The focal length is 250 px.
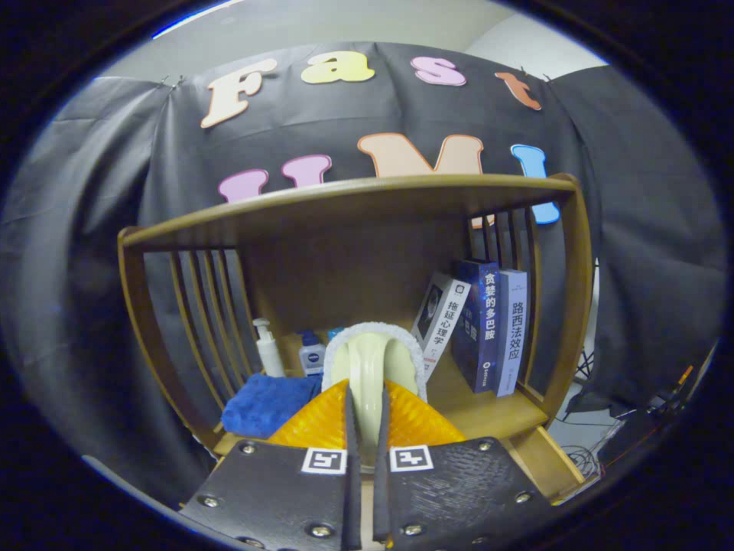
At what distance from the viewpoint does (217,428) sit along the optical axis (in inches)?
11.18

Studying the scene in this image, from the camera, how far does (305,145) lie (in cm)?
53.3

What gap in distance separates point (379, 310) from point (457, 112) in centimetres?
69.7

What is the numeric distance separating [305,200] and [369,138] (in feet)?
1.518

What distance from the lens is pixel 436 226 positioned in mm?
555

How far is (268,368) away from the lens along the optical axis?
1.558 ft

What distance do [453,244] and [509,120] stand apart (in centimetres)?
59.2

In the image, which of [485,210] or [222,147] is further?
[222,147]

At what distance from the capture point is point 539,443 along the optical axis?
222mm

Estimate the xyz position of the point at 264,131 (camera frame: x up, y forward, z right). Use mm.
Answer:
(447, 524, -272)

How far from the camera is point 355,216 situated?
1.133 feet

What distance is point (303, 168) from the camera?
1.777ft

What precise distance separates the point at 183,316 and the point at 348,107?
67.0cm

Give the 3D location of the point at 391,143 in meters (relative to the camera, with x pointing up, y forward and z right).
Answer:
(0.375, 0.538, 0.059)

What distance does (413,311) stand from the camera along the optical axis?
572mm

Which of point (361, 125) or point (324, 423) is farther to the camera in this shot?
point (361, 125)

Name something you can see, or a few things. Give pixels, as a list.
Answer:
- pale brush [373,360]
- cabinet [362,207]

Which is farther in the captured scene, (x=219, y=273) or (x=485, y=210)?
(x=219, y=273)
